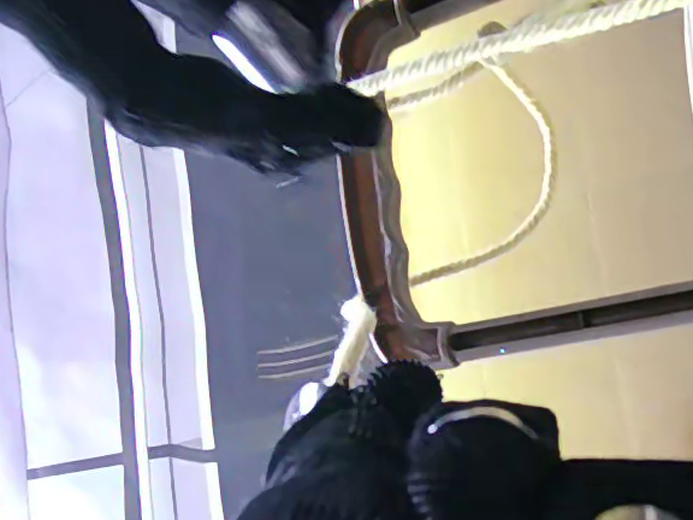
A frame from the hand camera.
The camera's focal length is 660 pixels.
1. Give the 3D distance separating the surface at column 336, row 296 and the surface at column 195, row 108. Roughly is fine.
about 400 mm
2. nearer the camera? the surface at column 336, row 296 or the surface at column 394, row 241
the surface at column 394, row 241
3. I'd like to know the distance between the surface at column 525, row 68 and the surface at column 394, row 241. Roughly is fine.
about 323 mm
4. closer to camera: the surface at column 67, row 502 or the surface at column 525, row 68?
the surface at column 525, row 68
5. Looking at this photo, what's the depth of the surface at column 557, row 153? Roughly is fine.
about 474 mm
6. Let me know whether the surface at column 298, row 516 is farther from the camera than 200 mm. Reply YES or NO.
NO
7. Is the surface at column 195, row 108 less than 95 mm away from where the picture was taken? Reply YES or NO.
NO
